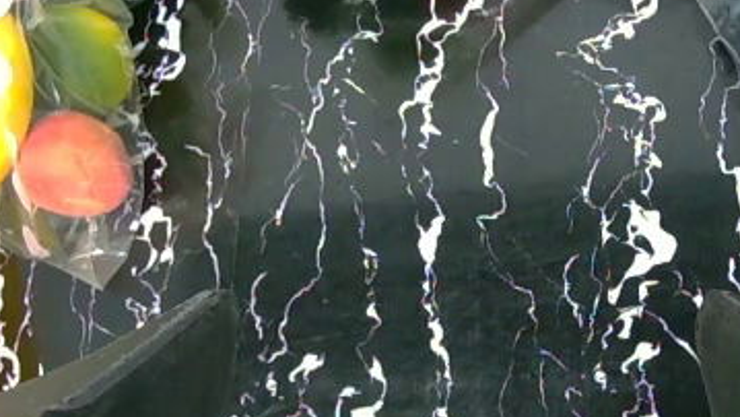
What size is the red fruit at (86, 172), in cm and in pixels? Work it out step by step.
Physical size ≈ 6.6 cm
Endpoints: (25, 142), (128, 193)
Size in pixels = √((128 - 25)² + (193 - 142)²) = 115 px
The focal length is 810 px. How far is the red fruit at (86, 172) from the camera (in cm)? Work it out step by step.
Depth = focal length × physical size / size in pixels = 810 × 6.6 / 115 = 46.5 cm
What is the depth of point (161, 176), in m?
0.532
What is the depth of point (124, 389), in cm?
10.3
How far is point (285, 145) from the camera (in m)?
0.517
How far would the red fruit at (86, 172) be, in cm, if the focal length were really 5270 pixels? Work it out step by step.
Depth = focal length × physical size / size in pixels = 5270 × 6.6 / 115 = 302.5 cm
